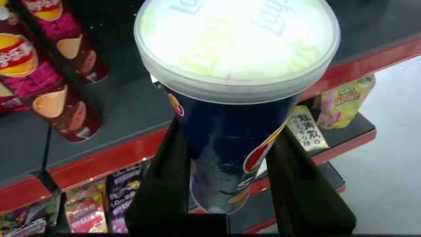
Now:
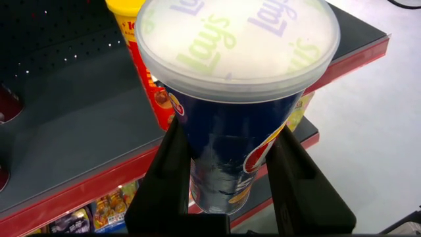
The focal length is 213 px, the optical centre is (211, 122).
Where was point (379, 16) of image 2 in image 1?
out of view
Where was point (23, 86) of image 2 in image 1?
[107, 56]
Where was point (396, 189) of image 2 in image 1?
out of view
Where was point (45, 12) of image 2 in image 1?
out of view
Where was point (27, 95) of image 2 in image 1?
[111, 62]
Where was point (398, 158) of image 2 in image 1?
out of view
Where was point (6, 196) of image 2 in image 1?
[103, 135]
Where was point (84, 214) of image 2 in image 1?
[137, 186]
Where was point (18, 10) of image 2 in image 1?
out of view
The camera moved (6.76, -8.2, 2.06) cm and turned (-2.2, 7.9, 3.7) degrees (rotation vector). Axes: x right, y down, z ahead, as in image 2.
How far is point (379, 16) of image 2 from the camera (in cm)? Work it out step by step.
Same point in image 1: out of view, so can't triangulate
Depth ≈ 211.2 cm
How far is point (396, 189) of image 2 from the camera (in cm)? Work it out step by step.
Same point in image 1: out of view, so can't triangulate
Depth ≈ 121.8 cm
